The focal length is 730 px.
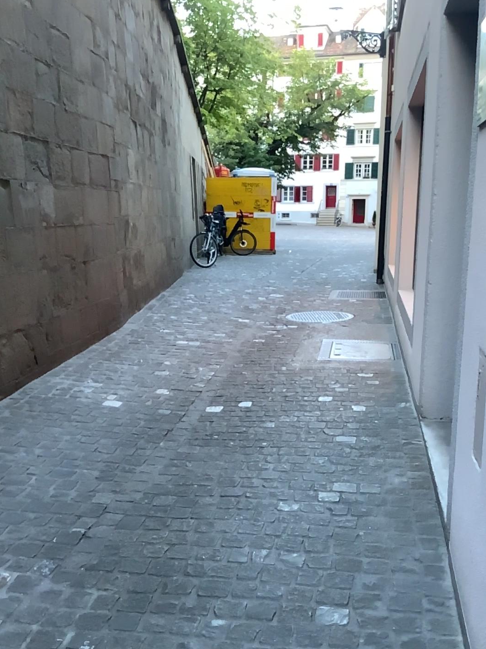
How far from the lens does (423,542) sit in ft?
8.67

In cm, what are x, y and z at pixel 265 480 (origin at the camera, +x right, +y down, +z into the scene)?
(10, 70, 327)

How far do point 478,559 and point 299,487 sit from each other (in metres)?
1.38

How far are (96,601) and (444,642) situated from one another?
1075 millimetres

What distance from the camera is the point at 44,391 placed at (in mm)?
4628

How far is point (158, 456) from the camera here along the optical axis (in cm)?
359

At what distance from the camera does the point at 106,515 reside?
2.95 m

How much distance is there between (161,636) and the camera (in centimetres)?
214

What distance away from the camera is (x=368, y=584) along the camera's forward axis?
2374mm

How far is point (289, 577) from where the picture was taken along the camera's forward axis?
2.44 m

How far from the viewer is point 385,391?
459cm

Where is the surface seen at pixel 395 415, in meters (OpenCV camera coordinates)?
(0.86, 0.51, 4.12)

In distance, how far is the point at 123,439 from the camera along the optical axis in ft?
12.6

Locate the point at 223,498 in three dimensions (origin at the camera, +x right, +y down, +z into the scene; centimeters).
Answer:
(-8, 74, 310)
